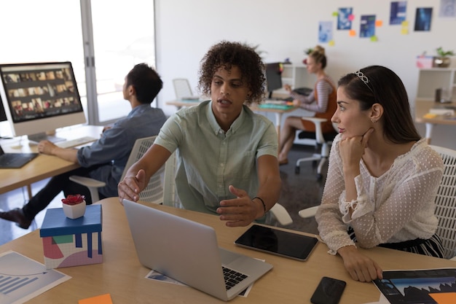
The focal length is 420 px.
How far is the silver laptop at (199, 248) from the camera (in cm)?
111.7
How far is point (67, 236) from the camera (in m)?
1.253
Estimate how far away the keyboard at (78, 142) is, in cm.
291.2
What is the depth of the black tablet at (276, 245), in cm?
141.1
